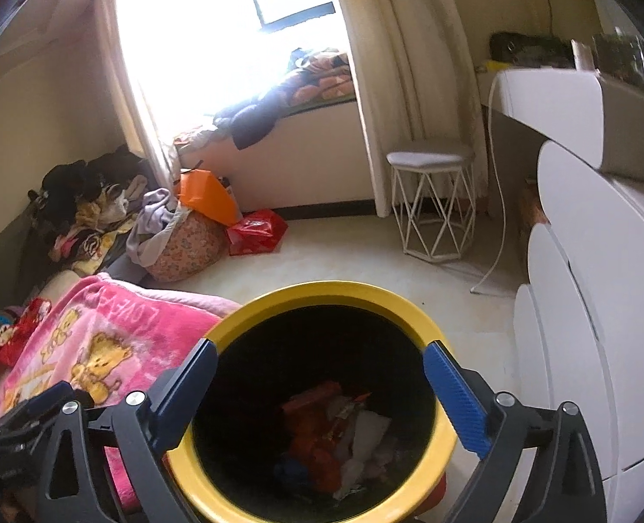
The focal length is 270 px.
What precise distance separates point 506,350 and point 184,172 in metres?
1.772

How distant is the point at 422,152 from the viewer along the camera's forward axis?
2.874 ft

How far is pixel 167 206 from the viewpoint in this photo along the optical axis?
4.615 ft

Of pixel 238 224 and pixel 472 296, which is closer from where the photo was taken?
pixel 472 296

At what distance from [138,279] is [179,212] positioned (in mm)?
617

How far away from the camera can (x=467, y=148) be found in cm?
85.1

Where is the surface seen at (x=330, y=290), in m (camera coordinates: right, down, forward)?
(0.009, 0.032, 0.296)

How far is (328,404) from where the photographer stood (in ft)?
1.145

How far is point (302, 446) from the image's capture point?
0.995 ft

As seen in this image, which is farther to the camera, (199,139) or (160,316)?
(199,139)

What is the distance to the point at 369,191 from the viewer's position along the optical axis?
142.7cm

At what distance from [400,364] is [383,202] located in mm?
969

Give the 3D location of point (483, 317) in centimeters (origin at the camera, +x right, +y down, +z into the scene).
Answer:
(54.6, 18.3, 76.7)

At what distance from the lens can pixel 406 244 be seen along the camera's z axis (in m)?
1.111

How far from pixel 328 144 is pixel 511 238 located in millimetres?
1033

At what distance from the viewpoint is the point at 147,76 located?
1263mm

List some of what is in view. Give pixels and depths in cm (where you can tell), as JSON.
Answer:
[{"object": "white wire stool", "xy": [431, 202]}, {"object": "red bag", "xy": [258, 231], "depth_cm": 148.9}, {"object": "pink bear blanket", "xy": [106, 333], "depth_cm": 37.2}, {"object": "laundry basket", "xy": [184, 250], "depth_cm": 140.3}, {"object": "trash", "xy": [336, 428], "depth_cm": 31.8}]

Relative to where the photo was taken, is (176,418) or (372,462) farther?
(372,462)
